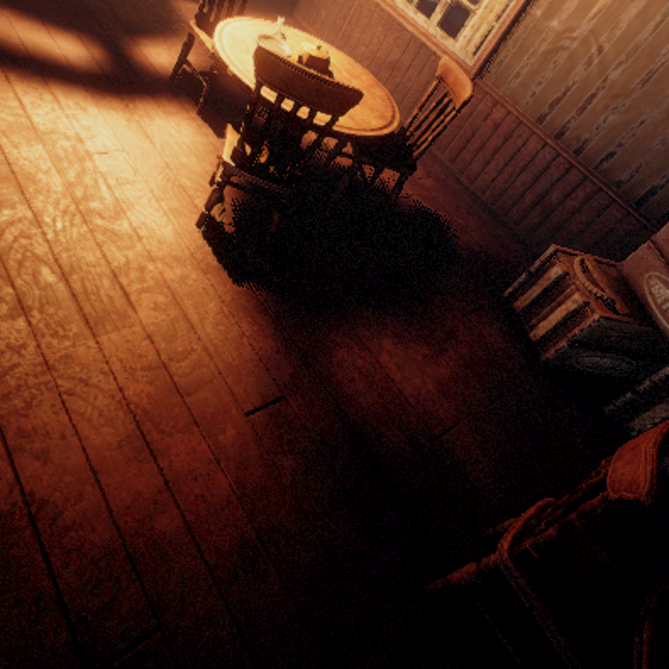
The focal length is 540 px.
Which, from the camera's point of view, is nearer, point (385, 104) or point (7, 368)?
point (7, 368)

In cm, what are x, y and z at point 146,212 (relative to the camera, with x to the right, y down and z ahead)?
(-115, -75, 315)

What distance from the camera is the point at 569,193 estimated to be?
4862mm

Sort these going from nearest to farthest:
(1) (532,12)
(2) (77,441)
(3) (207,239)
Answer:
1. (2) (77,441)
2. (3) (207,239)
3. (1) (532,12)

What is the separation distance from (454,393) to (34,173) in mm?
2827

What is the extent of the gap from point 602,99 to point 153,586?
475 cm

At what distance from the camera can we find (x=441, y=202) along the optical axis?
500 centimetres

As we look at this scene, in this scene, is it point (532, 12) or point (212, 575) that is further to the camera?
point (532, 12)

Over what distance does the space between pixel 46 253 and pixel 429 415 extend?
2277 mm

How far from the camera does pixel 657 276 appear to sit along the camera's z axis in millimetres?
3853

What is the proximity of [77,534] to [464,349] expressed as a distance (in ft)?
8.57

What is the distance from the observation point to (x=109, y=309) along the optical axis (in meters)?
2.64

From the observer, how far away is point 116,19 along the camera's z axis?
4.36m

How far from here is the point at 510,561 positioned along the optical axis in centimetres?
224

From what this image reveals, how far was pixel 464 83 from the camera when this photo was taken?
362cm

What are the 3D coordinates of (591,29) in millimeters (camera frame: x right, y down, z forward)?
(2140, -2553, 4365)

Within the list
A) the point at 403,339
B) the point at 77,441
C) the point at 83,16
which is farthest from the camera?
the point at 83,16

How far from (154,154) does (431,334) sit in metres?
2.24

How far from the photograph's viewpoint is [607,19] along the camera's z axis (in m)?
4.27

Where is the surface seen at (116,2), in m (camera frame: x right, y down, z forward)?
(-2.05, -3.11, 4.54)

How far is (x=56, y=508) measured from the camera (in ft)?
6.73

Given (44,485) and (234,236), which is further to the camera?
(234,236)

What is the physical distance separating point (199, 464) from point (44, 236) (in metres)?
1.45
